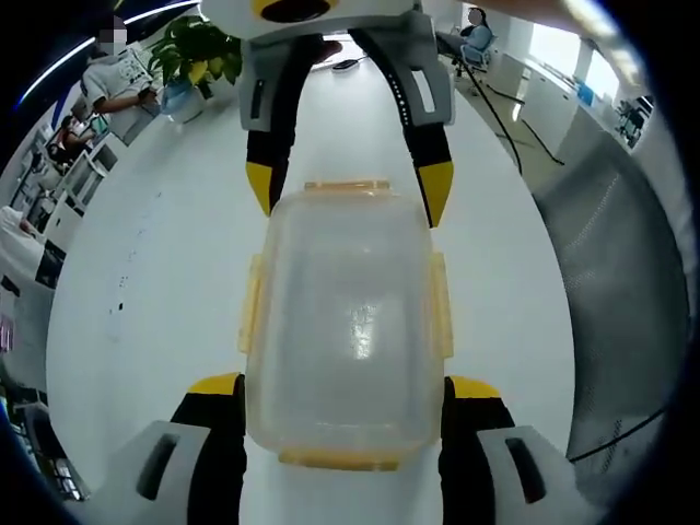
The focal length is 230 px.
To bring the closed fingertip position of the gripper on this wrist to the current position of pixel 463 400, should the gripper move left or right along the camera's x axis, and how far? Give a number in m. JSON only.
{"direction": "right", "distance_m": 0.049}

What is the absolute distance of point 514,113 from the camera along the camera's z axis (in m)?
1.77

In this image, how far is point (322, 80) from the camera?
0.43 meters

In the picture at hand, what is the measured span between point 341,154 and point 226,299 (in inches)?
8.93

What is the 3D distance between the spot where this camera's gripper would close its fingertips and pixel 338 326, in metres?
0.03

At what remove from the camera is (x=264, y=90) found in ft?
0.32

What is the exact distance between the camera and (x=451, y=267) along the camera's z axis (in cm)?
20.5

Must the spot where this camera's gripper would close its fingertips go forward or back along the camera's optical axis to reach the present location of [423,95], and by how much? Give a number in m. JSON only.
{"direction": "back", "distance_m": 0.034}

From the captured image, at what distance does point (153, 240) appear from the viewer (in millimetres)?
254

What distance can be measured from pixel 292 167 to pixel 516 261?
29.5 centimetres

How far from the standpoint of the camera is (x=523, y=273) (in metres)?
0.20

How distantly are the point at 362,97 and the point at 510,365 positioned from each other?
0.49 m

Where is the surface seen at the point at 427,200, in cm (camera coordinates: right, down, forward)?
(4.8, -4.2, 13.0)

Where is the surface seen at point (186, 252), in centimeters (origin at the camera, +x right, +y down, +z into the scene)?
(-20.0, -2.2, 23.6)

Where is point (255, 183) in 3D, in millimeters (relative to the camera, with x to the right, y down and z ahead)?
(-62, -58, 139)

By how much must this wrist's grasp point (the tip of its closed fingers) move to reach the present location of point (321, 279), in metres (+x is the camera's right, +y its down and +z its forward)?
(-0.016, -0.044, 0.040)

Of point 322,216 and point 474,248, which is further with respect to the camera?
point 474,248

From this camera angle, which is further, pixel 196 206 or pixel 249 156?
pixel 196 206

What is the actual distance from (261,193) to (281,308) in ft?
0.27

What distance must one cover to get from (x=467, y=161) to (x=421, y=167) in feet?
0.73

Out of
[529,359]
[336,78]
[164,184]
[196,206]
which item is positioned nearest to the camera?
[529,359]

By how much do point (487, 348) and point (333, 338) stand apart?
0.14 metres

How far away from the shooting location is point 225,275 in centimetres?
21.8

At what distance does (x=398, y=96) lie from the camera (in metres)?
0.09

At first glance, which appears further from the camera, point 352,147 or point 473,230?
point 352,147

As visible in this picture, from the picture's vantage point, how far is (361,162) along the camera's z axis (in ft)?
0.89

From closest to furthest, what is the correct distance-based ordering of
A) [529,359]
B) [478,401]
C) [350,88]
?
[478,401]
[529,359]
[350,88]
